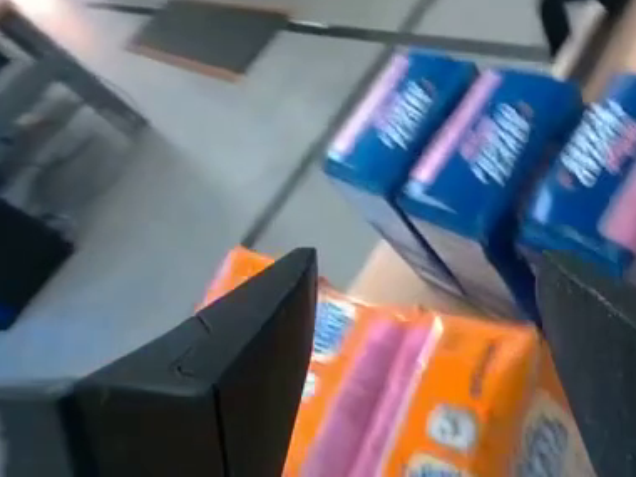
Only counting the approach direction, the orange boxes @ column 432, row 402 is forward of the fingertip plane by 1.0 inches.
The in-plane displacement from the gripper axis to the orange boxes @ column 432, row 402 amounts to 0.1 inches right and 2.2 inches down.
